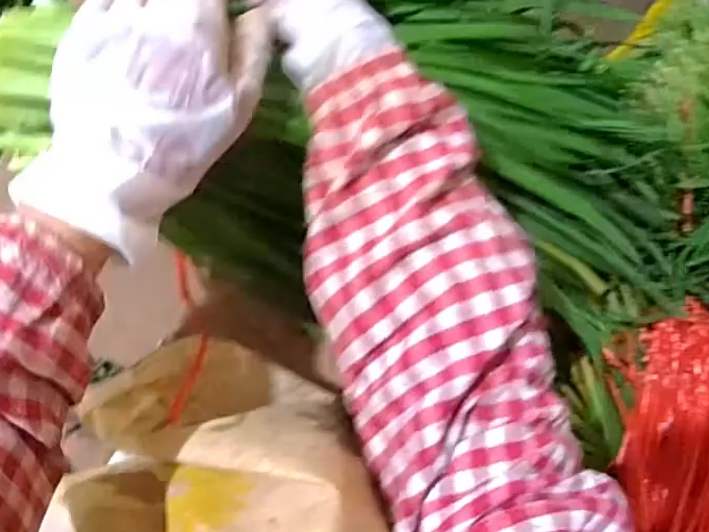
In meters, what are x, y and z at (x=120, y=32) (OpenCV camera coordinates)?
(-0.098, -0.105, 0.255)

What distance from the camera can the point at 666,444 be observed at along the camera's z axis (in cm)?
51.0

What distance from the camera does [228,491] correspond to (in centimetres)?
26.9

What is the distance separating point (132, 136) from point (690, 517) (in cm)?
55.0

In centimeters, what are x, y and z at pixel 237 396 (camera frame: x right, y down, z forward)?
(-6.2, 7.0, 33.4)

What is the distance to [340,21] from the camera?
29.3cm

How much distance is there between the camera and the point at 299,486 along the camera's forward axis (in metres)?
0.259

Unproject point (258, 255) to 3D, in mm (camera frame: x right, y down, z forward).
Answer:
(-53, -6, 351)

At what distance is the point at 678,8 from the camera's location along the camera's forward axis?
777 mm

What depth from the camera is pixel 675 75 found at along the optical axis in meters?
0.602

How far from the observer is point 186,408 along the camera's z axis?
12.44 inches

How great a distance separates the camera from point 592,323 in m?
0.496

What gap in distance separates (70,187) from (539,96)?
280 millimetres

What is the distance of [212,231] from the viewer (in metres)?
0.347
